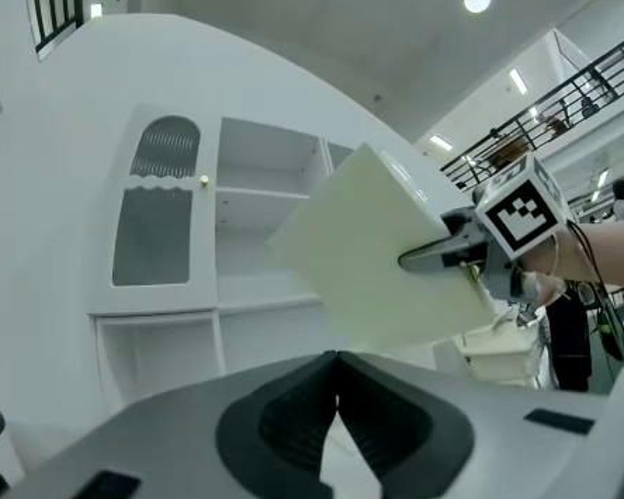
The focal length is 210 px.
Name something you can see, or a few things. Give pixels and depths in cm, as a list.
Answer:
- shelf openings (259, 250): 78.5 cm
- box (367, 267): 30.1 cm

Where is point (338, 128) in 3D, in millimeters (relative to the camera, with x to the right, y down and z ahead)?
(163, -813, 1295)

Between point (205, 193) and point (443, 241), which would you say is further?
point (205, 193)

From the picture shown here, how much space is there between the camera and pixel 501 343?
3.067ft

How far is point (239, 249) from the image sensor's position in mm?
755

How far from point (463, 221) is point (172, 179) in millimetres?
630

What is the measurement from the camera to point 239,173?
0.835 metres

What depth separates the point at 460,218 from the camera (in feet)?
0.825

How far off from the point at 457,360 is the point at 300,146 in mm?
1415

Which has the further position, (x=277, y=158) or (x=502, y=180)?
(x=277, y=158)

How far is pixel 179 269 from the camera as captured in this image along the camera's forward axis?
438 mm

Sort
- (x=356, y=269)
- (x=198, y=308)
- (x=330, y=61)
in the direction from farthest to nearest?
(x=330, y=61) → (x=198, y=308) → (x=356, y=269)

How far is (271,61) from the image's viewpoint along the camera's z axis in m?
1.277

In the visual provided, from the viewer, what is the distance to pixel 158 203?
0.458 m

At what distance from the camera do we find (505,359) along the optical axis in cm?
85.2

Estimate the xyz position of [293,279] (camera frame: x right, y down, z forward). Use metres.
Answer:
(-0.073, 0.113, 0.807)

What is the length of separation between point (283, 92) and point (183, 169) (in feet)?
3.440

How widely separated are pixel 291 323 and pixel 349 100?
1.780 metres
